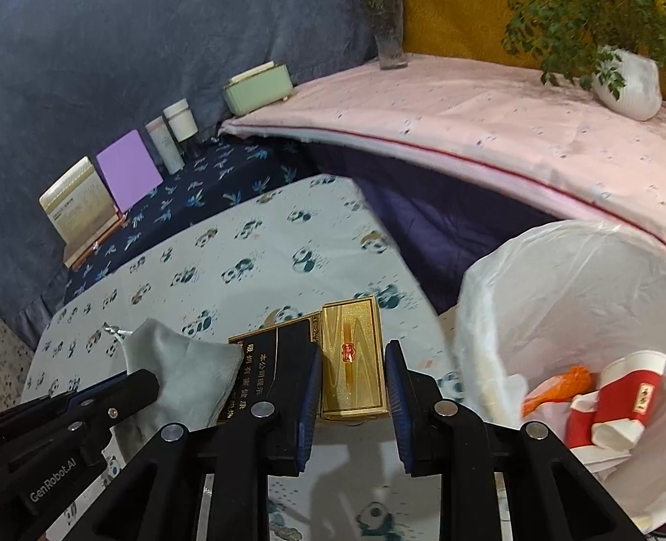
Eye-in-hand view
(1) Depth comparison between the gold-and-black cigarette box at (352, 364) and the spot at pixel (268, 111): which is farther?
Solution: The spot at pixel (268, 111) is further away.
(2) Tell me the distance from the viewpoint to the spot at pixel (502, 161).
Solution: The spot at pixel (502, 161) sits about 259 mm away.
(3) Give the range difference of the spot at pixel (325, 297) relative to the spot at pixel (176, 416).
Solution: Looks like 111 mm.
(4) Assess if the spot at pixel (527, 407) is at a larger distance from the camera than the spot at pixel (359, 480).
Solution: yes
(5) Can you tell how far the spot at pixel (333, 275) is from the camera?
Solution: Roughly 255 mm.
